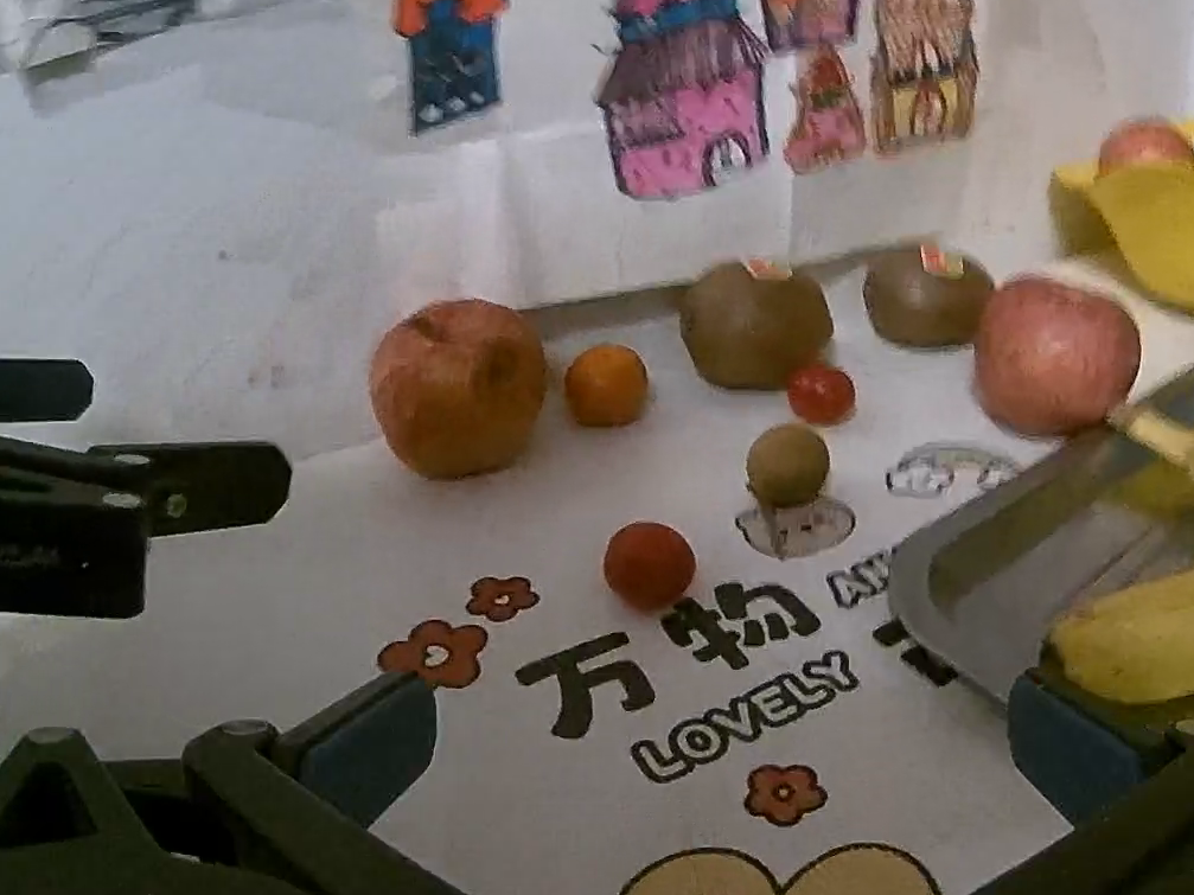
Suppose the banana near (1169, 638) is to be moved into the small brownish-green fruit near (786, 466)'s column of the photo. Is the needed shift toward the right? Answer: no
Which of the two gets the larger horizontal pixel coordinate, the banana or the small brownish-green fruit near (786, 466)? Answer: the banana
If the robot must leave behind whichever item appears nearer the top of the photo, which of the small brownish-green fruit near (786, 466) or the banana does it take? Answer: the banana
